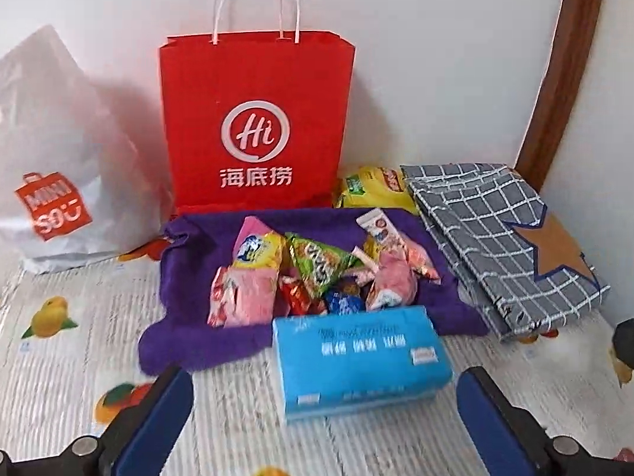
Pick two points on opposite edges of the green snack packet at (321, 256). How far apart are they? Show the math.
Physical size ≈ 5.0 cm
Endpoints: (297, 268), (338, 248)
Size in pixels = √((338 - 297)² + (268 - 248)²) = 46 px
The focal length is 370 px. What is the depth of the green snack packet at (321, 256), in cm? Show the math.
Distance from the camera = focal length · physical size / size in pixels = 370 · 5.0 / 46 = 40.2 cm
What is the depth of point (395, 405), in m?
0.334
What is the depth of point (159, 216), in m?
0.476
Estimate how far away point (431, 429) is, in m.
0.320
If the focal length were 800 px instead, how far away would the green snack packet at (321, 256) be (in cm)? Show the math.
Distance from the camera = focal length · physical size / size in pixels = 800 · 5.0 / 46 = 87.0 cm
